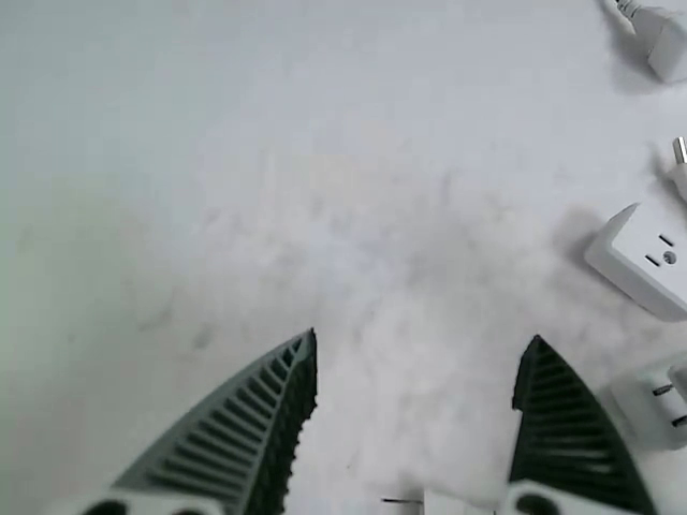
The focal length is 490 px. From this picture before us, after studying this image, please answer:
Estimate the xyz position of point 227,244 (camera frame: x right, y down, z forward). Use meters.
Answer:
(-0.047, -0.003, 0.213)

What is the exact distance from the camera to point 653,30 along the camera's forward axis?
0.236 m

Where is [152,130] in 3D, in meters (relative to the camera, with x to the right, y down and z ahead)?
(-0.087, -0.059, 0.237)

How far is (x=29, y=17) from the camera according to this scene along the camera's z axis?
0.269 meters

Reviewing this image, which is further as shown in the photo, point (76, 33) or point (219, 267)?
point (76, 33)

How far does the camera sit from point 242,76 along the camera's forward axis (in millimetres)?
248

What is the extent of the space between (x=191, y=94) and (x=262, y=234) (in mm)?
86

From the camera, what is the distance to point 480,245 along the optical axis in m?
0.210

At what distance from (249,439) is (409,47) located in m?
0.220

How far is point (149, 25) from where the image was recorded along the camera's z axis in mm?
262

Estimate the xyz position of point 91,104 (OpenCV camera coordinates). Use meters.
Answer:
(-0.120, -0.073, 0.244)

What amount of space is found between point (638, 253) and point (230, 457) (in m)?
0.174

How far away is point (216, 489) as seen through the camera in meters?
0.080

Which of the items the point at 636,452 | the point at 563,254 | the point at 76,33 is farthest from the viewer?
the point at 76,33

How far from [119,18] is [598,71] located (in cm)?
25.1

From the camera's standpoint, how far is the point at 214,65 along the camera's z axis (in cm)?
25.1

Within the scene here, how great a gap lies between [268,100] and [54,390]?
0.521ft

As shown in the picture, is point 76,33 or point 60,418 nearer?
point 60,418

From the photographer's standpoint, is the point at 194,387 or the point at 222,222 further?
the point at 222,222

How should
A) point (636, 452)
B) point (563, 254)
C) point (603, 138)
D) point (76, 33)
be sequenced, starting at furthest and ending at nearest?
point (76, 33) → point (603, 138) → point (563, 254) → point (636, 452)

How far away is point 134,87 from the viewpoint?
24.7 cm

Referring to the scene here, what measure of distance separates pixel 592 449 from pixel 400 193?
0.488 feet

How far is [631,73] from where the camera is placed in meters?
0.242
